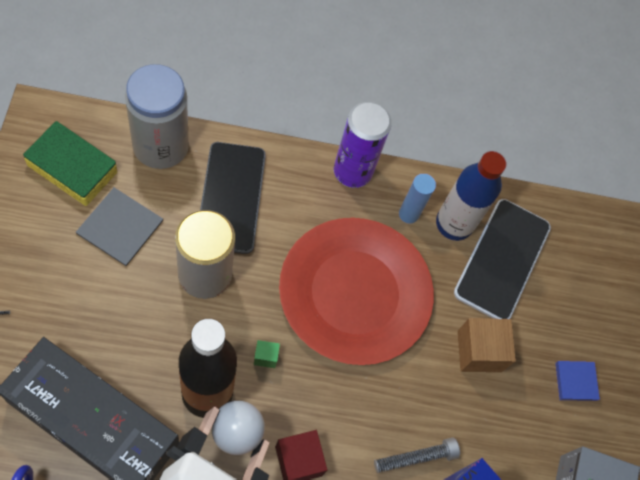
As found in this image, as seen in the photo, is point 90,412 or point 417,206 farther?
point 417,206

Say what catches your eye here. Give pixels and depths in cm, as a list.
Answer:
- block [486,345]: 102.4 cm
- bolt [420,456]: 99.6 cm

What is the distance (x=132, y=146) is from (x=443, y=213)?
0.407 meters

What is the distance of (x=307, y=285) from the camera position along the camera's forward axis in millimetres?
1075

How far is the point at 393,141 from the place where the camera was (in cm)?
226.8

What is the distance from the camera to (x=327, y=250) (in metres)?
1.096

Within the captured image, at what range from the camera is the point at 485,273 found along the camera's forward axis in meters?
1.110

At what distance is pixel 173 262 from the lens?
1.073 metres

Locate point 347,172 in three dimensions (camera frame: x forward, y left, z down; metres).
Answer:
(1.108, -0.035, -0.086)

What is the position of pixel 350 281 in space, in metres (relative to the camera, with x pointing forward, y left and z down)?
(1.087, -0.038, 0.052)

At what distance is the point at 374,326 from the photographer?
3.503ft

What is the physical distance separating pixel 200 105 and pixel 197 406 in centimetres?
140.4

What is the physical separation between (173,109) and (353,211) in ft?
0.896

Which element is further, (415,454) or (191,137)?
(191,137)

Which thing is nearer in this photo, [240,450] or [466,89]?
[240,450]

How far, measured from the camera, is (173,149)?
1.080 m

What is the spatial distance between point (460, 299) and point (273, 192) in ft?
0.907

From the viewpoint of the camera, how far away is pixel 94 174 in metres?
1.075
